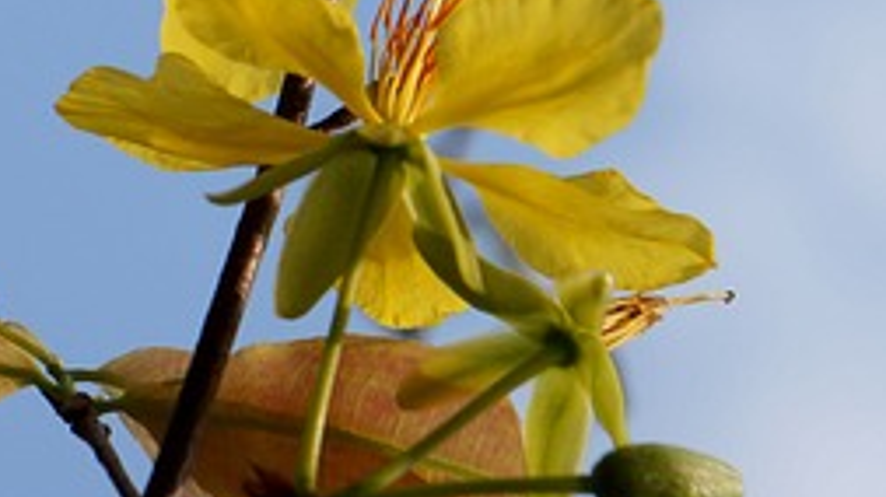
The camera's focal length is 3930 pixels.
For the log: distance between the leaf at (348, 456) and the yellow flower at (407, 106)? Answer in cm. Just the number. 2.3
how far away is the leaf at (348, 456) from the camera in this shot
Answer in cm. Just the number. 24.6
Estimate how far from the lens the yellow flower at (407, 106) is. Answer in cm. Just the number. 25.3
